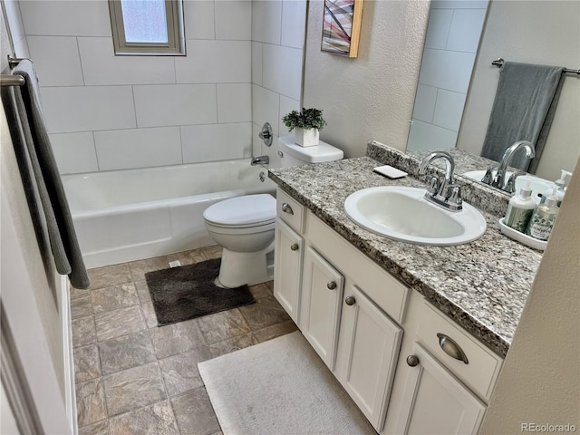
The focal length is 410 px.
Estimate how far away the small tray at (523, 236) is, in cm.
125.2
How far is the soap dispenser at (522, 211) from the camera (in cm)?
126.3
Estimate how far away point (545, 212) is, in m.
1.201
